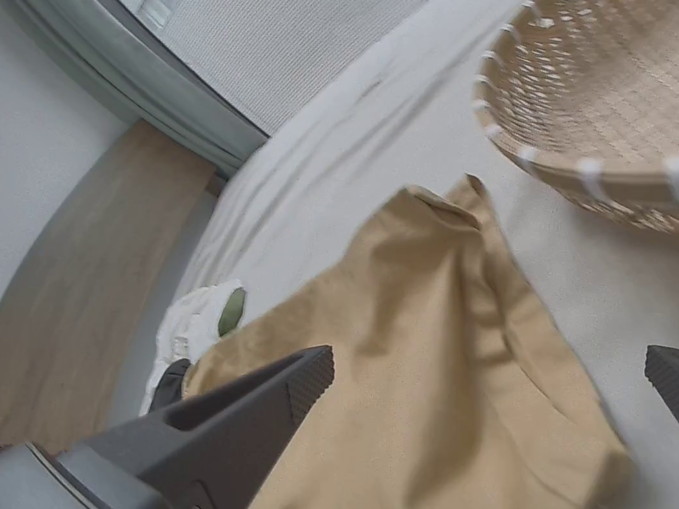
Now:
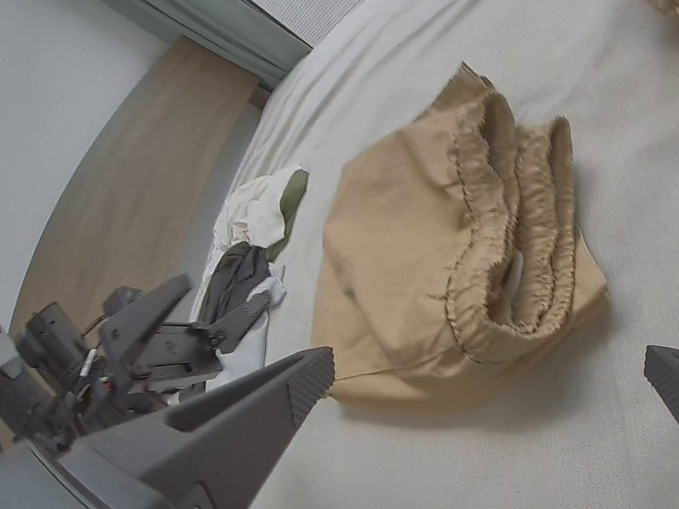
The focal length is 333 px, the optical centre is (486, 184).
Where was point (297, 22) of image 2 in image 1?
[256, 110]
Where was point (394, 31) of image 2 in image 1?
[335, 143]
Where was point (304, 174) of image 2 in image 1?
[242, 293]
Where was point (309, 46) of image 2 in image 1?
[266, 136]
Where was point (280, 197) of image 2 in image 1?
[218, 317]
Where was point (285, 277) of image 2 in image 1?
hidden
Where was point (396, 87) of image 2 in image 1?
[327, 214]
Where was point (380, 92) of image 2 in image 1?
[313, 216]
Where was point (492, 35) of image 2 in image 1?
[415, 170]
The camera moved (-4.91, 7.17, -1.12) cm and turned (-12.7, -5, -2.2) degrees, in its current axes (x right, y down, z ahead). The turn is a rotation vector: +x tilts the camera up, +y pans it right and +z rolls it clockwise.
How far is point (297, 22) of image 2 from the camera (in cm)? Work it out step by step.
In image 1: (256, 110)
Lens distortion: too large to triangulate
Depth: about 116.0 cm
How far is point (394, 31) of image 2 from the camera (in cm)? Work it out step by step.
In image 1: (335, 143)
Lens distortion: too large to triangulate
Depth: about 56.5 cm
